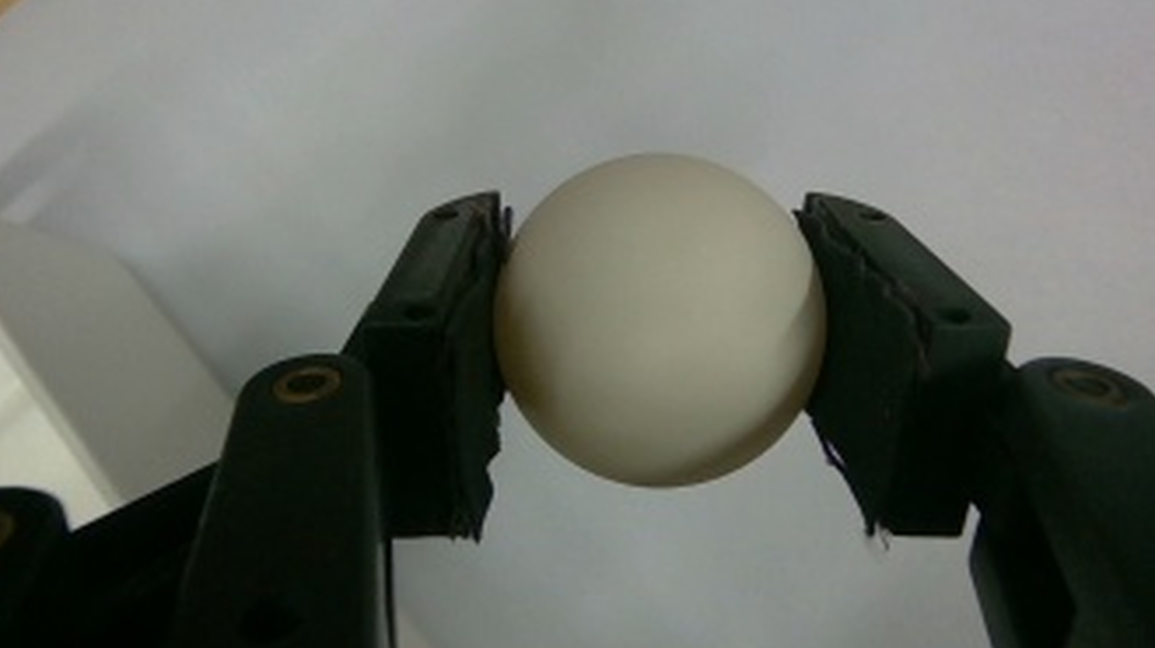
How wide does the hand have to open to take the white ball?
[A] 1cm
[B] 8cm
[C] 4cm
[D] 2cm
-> [C] 4cm
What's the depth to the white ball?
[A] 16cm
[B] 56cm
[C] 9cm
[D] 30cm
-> [C] 9cm
